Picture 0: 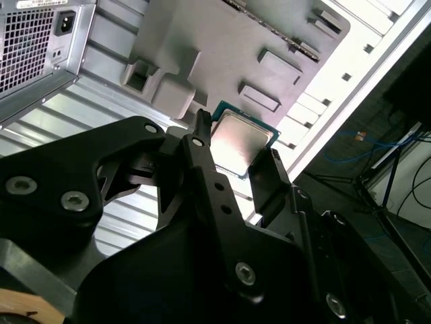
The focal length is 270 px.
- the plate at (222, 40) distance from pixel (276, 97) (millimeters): 101
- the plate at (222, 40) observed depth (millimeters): 321
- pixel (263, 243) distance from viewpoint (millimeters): 83
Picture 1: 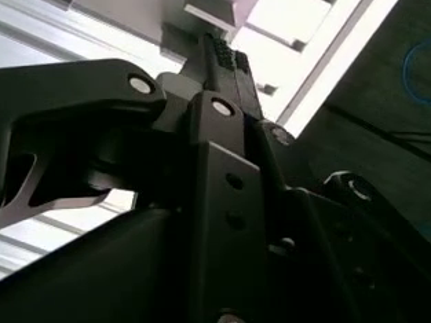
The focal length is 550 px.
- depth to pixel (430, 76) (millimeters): 1377
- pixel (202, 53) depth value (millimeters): 161
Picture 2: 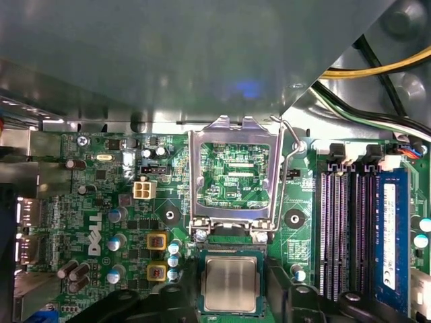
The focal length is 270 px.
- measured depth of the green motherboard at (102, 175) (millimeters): 165
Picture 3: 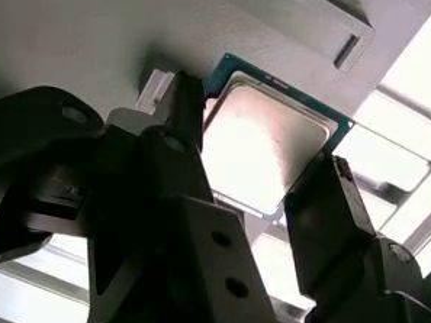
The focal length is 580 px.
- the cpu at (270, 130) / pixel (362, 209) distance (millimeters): 30
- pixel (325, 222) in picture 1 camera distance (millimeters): 98
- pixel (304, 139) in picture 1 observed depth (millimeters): 1472
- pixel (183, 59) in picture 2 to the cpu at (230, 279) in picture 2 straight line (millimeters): 125
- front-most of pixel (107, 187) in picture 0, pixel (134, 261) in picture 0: pixel (134, 261) in picture 0
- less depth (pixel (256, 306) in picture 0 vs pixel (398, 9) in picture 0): pixel (256, 306) in picture 0
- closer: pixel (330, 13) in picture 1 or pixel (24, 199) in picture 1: pixel (24, 199) in picture 1
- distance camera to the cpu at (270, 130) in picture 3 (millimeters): 145
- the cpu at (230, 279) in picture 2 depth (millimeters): 153
